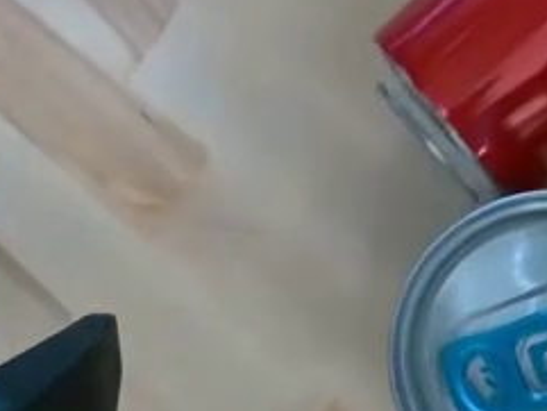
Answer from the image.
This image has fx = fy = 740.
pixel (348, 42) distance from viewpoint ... 26.9 cm
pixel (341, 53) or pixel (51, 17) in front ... Pixel (341, 53)
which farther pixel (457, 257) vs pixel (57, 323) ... Pixel (57, 323)
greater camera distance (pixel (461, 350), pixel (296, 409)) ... Pixel (296, 409)
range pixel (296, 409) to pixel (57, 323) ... 10.7 cm
